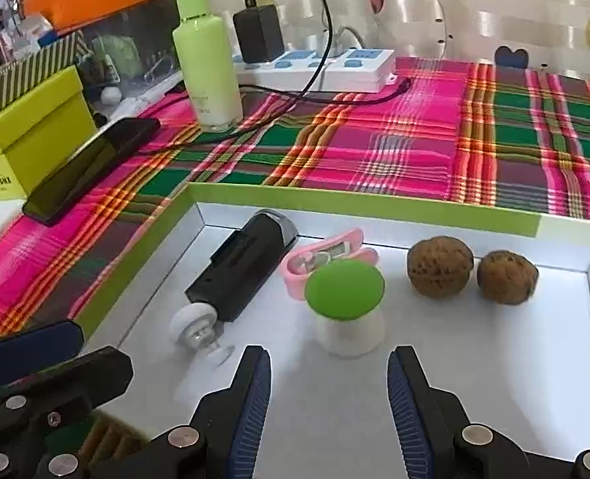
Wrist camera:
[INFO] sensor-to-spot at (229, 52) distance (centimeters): 35
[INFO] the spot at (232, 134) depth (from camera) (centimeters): 36
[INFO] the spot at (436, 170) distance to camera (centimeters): 27
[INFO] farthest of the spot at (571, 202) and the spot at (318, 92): spot at (318, 92)
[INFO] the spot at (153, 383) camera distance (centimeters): 18
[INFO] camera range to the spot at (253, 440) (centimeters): 9
